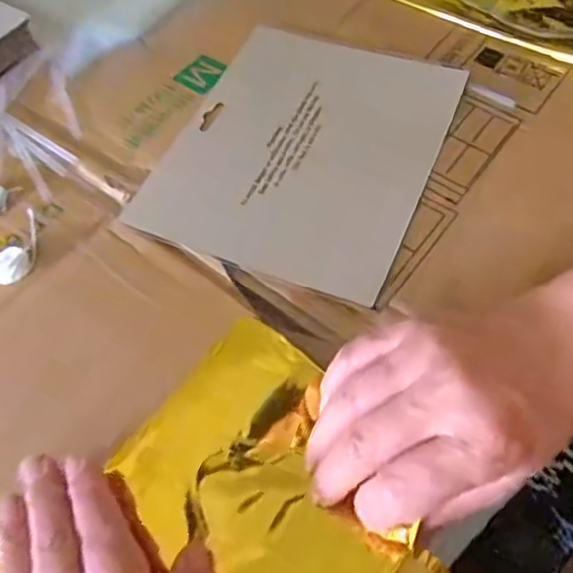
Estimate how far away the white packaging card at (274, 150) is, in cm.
40.7
